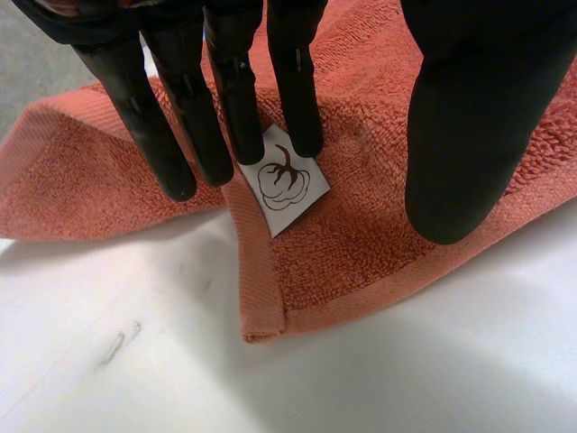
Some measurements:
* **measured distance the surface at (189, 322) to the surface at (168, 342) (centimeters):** 1.3
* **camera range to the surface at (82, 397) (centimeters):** 15.9
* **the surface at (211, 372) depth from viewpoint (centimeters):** 15.0
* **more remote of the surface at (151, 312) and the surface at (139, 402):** surface at (151, 312)
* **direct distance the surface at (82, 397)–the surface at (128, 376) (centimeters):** 2.3
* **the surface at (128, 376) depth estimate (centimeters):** 15.9
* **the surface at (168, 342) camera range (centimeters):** 16.4
